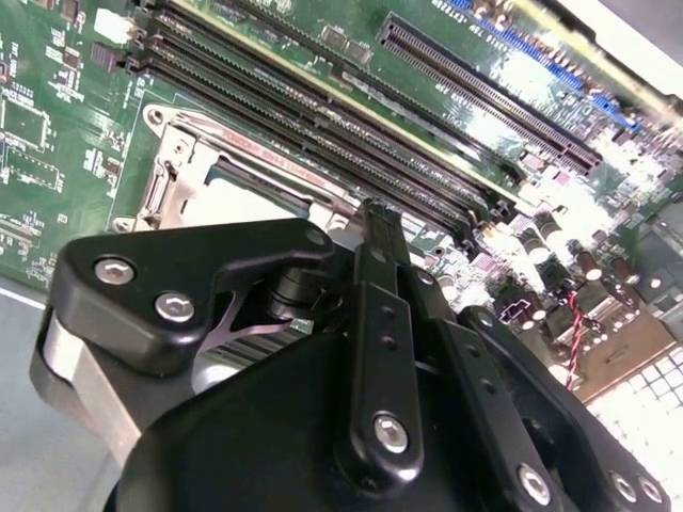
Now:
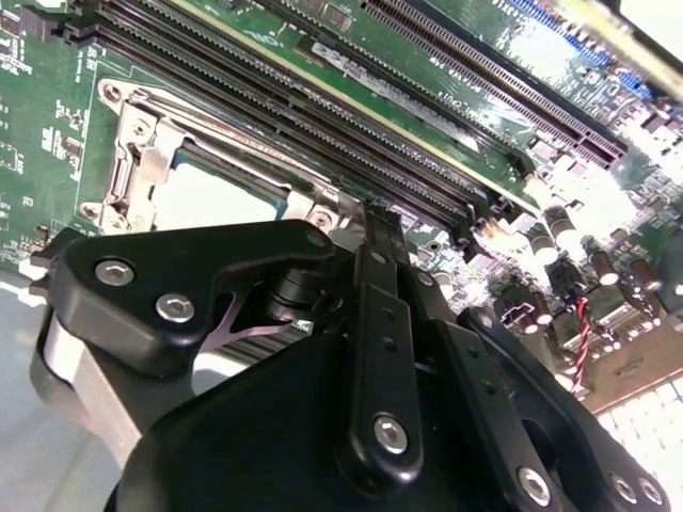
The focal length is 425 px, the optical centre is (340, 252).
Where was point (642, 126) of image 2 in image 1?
[613, 140]
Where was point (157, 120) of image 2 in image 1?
[195, 139]
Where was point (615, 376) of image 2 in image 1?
[604, 363]
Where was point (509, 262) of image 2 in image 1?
[505, 264]
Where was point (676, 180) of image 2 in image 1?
[643, 186]
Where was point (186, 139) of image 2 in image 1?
[220, 157]
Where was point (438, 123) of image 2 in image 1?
[445, 138]
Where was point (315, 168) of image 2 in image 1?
[334, 181]
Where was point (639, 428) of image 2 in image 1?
[630, 408]
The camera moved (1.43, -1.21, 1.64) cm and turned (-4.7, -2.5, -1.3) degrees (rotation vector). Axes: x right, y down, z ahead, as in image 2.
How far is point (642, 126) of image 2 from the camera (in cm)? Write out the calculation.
Same point in image 1: (613, 140)
Lens distortion: small
With the camera's turn undone = (613, 140) rotated by (4.7, 2.5, 1.3) degrees = (651, 105)
Shift in y = 105 - 126 = -21 px
Pixels from centre = 105 - 252 = -147 px
Depth = (focal length * move down - pixels from centre * move ahead) / shift = (425 * (-1.21) - (-147) * 1.64) / (-21) = (-514.25 - (-241.08)) / (-21) = -273.17 / (-21) = 13.0 cm
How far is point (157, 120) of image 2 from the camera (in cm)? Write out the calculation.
Same point in image 1: (195, 139)
Lens distortion: small
With the camera's turn undone = (195, 139) rotated by (4.7, 2.5, 1.3) degrees = (215, 99)
Shift in x = 215 - 157 = 58 px
Pixels from centre = 215 - 340 = -125 px
Depth = (focal length * move right - pixels from centre * move ahead) / shift = (425 * 1.43 - (-125) * 1.64) / 58 = (607.75 - (-205)) / 58 = 812.75 / 58 = 14.0 cm
